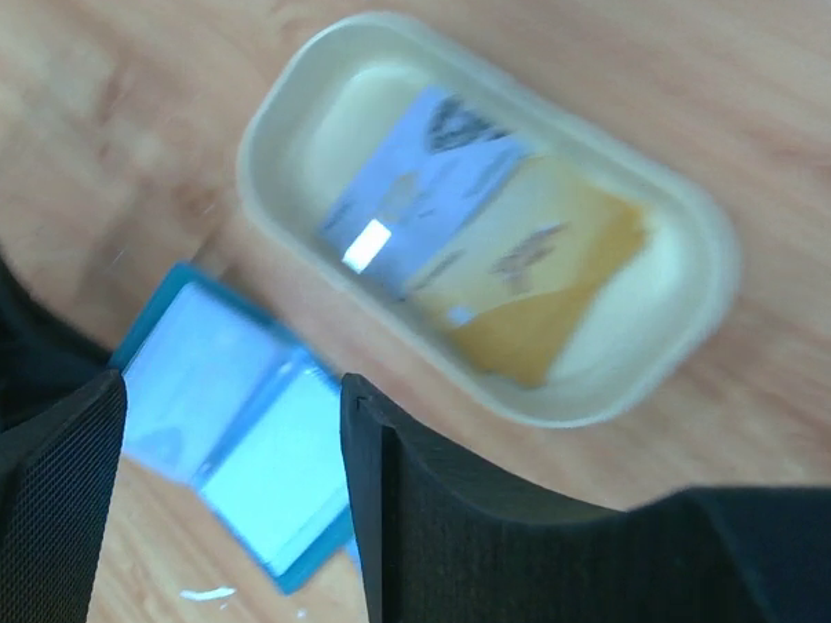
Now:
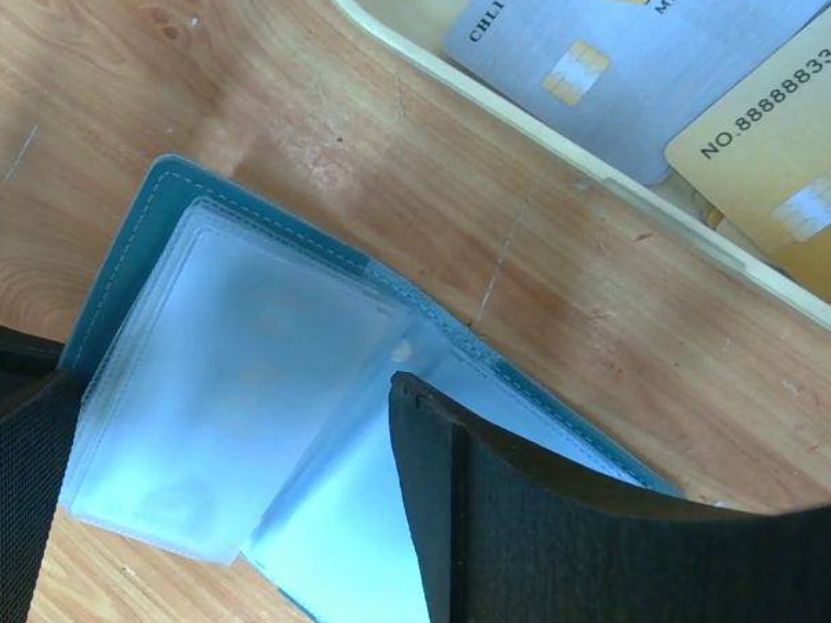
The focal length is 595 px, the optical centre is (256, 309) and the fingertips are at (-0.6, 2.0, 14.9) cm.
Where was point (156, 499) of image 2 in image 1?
[151, 439]
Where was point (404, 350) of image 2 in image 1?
[287, 366]
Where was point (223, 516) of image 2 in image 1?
[187, 453]
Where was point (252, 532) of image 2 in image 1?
[200, 466]
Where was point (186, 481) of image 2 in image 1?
[169, 429]
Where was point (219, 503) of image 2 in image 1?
[185, 445]
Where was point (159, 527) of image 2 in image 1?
[151, 457]
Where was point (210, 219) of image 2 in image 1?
[196, 292]
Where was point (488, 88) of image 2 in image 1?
[323, 260]
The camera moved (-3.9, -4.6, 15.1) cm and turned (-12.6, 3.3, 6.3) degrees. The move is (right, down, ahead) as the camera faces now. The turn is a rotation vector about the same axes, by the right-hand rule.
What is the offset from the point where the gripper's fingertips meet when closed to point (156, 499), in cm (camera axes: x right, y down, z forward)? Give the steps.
Match in image 1: (151, 439)
Lens distortion: small
With the camera's turn undone = (151, 439) rotated by (12.6, -3.3, -6.3) degrees = (126, 319)
Parallax in y = 319 − 499 = -180 px
Pixels from centre = 319 − 309 = 10 px
Depth = (focal length × move down − pixels from centre × move ahead) ÷ parallax = (595 × (-4.6) − 10 × 15.1) ÷ (-180) = (-2737 − 151) ÷ (-180) = -2888 ÷ (-180) = 16.0 cm
Right of the camera = (x − centre x) × depth ÷ focal length = (156 − 256) × 16.0 ÷ 595 = -2.7 cm
Down from the camera = (y − centre y) × depth ÷ focal length = (499 − 309) × 16.0 ÷ 595 = 5.1 cm
Offset = (right, down, depth) − fingertips = (-2.7, 5.1, 16.0) − (-0.6, 2.0, 14.9) = (-2.1, 3.1, 1.1) cm
Would closing now pinch that exact spot? no
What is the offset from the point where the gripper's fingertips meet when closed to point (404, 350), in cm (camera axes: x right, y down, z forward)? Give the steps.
Match in image 1: (287, 366)
Lens distortion: small
With the camera's turn undone = (287, 366) rotated by (12.6, -3.3, -6.3) degrees = (252, 233)
Parallax in x = 252 − 404 = -152 px
Pixels from centre = 252 − 256 = -4 px
Depth = (focal length × move right − pixels from centre × move ahead) ÷ parallax = (595 × (-3.9) − (-4) × 15.1) ÷ (-152) = (-2320.5 − (-60.4)) ÷ (-152) = -2260.1 ÷ (-152) = 14.9 cm
Right of the camera = (x − centre x) × depth ÷ focal length = (404 − 256) × 14.9 ÷ 595 = 3.7 cm
Down from the camera = (y − centre y) × depth ÷ focal length = (350 − 309) × 14.9 ÷ 595 = 1.0 cm
Offset = (right, down, depth) − fingertips = (3.7, 1.0, 14.9) − (-0.6, 2.0, 14.9) = (4.3, -1.0, 0.0) cm
Would closing now pinch that exact spot? maybe
